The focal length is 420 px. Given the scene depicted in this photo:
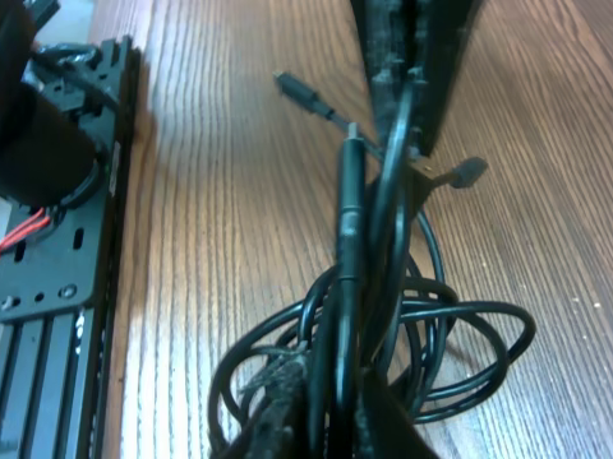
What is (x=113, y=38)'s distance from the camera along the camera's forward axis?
376 mm

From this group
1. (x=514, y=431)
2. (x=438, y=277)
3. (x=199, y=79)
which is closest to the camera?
(x=514, y=431)

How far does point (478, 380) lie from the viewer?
0.199 metres

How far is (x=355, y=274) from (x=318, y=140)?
226 millimetres

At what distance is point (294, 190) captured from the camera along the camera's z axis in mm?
286

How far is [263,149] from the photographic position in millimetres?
308

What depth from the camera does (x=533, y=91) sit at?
279mm

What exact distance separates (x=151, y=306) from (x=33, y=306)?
6.4 centimetres

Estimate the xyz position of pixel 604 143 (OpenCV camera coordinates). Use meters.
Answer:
(0.192, -0.056, 0.250)

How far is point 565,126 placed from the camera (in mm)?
261

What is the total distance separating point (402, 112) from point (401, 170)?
12 mm

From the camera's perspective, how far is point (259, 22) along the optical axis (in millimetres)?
376

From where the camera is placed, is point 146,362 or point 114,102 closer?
point 146,362

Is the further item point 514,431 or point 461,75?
point 461,75

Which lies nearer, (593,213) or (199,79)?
(593,213)

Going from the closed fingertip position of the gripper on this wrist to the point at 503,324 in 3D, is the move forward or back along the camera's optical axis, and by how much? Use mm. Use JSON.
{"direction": "forward", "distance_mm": 123}

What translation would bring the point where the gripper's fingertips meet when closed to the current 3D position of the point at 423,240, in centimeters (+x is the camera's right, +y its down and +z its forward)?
(6.4, -2.8, 15.3)

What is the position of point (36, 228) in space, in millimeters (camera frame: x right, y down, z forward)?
(-171, 0, 277)

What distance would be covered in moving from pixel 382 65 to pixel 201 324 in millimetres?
214

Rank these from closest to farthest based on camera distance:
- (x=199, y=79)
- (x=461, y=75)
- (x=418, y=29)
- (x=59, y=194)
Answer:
(x=418, y=29) < (x=59, y=194) < (x=461, y=75) < (x=199, y=79)

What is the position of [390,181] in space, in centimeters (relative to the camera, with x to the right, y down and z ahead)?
(1.8, -1.1, 9.0)

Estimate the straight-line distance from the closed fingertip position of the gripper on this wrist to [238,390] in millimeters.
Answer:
157

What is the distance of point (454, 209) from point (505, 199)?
1.27 inches

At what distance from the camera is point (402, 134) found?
0.085 m

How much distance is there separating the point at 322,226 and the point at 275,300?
56mm

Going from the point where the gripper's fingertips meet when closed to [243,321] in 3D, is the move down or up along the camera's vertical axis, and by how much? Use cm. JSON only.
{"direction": "down", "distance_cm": 2.1}

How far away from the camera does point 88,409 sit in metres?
0.235
